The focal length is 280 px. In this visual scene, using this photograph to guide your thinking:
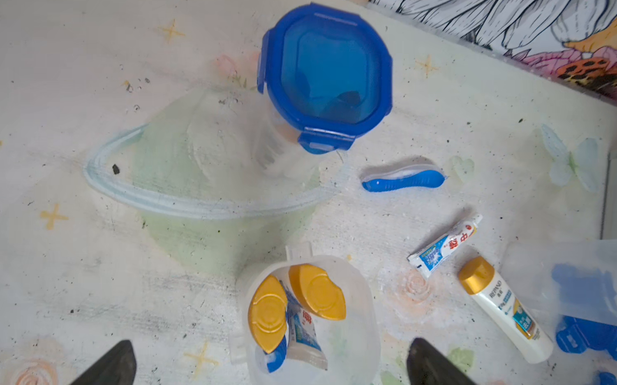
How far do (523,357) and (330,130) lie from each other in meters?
0.38

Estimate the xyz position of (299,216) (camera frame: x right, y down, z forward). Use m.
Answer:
(-0.012, 0.025, 0.305)

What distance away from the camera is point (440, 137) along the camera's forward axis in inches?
15.30

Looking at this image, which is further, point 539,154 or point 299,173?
point 539,154

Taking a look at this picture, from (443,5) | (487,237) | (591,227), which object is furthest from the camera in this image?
(591,227)

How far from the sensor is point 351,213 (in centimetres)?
32.7

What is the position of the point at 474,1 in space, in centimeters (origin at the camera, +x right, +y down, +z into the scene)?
(21.7, -23.7, 40.4)

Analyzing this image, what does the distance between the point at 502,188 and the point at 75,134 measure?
20.14 inches

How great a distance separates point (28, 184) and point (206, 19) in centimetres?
24.6

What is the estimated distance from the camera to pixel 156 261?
0.25m

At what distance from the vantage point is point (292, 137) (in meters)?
0.18

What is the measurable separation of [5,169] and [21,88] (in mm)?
78

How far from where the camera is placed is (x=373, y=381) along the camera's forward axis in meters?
0.30

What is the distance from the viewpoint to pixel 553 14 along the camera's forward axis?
409 mm

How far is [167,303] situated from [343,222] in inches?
7.82

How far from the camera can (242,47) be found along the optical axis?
12.71 inches

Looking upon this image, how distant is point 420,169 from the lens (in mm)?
352

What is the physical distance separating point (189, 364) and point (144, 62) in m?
0.29

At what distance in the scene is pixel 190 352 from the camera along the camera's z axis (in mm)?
245

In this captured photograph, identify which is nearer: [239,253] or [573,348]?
[239,253]

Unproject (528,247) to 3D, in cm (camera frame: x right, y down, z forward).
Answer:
(28.2, 6.8, 39.5)

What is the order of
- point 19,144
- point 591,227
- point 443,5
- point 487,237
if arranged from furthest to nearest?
point 591,227 → point 443,5 → point 487,237 → point 19,144

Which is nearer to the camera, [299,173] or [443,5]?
[299,173]
